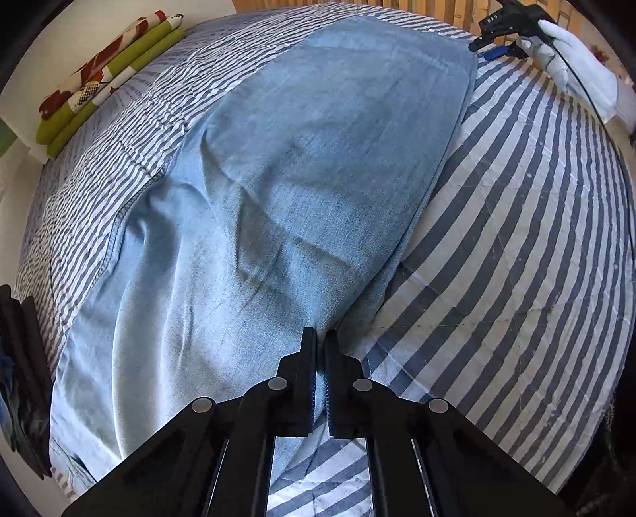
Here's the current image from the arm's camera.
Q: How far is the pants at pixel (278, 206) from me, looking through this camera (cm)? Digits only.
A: 16.6
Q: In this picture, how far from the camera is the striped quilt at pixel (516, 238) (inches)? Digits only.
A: 5.6
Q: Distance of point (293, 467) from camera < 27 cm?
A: Yes.
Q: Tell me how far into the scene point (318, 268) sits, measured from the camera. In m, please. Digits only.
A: 0.144
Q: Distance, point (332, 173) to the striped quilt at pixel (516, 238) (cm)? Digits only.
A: 15.4
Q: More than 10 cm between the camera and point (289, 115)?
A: Yes.
